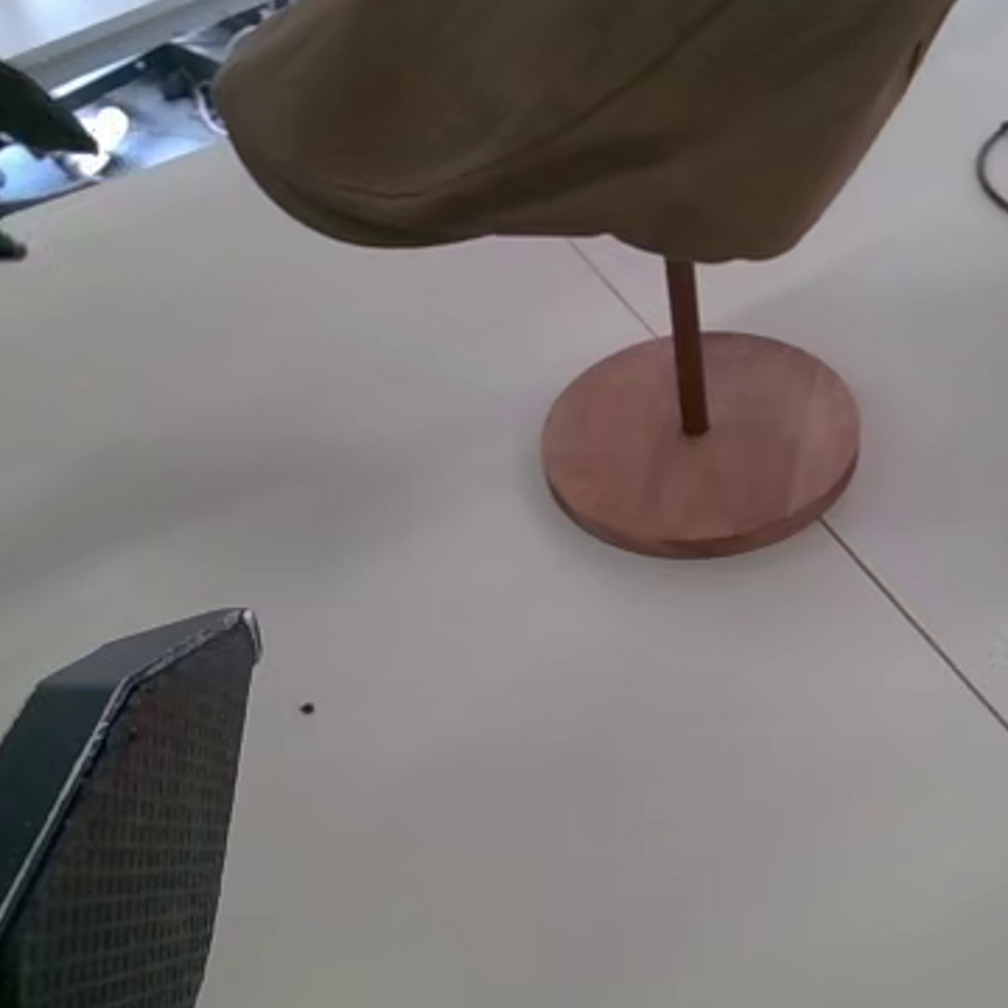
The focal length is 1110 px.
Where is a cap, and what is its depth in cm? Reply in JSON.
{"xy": [597, 63], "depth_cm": 30.3}
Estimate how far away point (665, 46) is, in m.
0.298
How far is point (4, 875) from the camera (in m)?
0.060
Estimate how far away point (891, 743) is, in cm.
38.8
